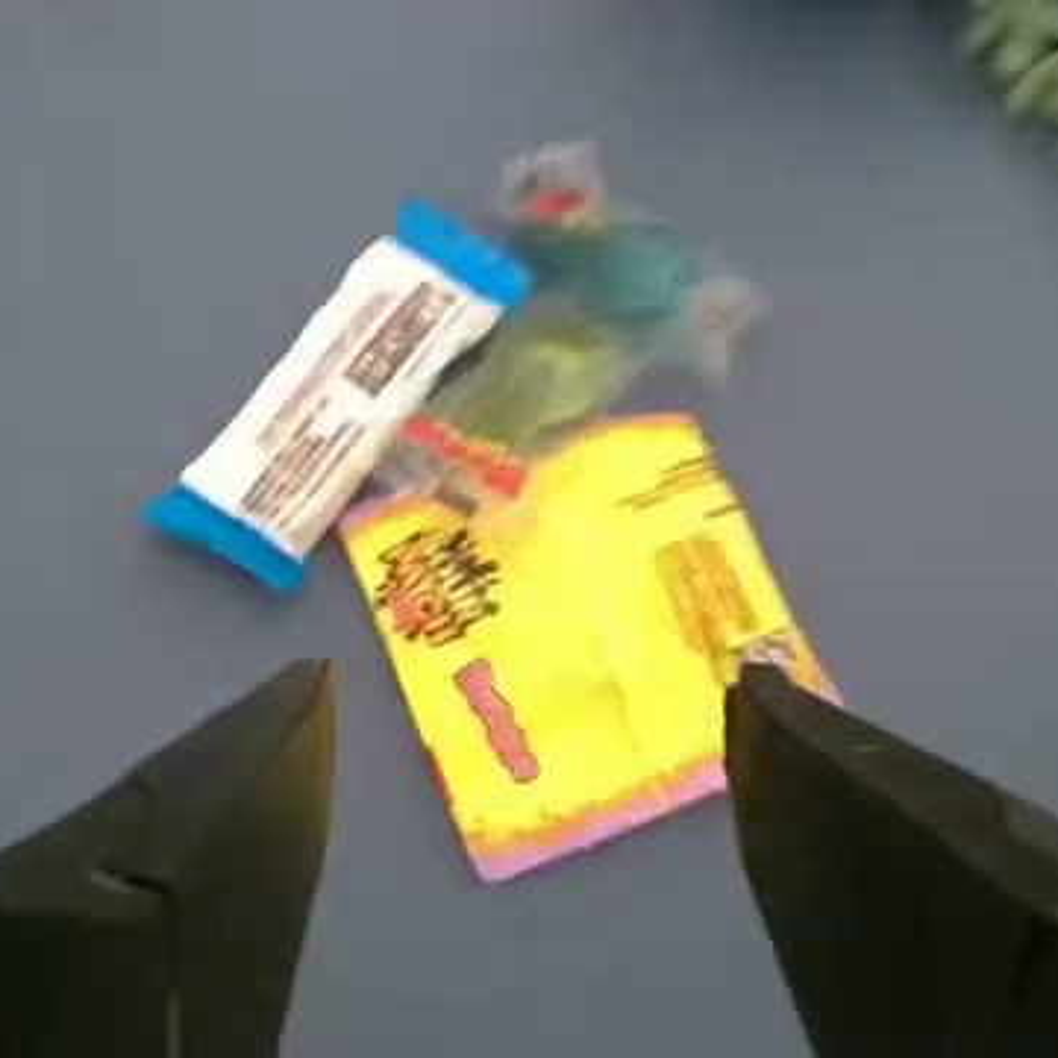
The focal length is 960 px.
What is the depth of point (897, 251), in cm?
23.5
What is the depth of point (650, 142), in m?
0.240
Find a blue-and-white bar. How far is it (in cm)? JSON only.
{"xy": [342, 383], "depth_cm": 19.4}
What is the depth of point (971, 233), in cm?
23.9
